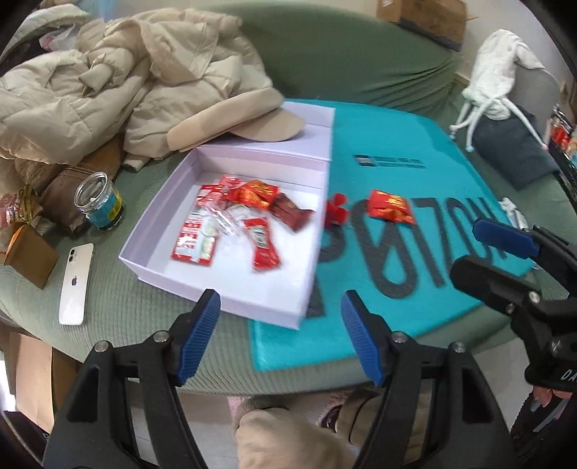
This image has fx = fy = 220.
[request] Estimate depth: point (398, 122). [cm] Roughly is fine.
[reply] Around 54 centimetres
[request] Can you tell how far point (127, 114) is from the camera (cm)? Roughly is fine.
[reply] Around 33 centimetres
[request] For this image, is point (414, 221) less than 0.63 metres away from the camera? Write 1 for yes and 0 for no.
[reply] 1
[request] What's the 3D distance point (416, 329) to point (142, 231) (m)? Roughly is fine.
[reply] Around 0.38 metres
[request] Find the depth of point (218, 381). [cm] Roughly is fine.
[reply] Around 21 centimetres
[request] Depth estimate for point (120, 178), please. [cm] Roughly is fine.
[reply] Around 38 centimetres
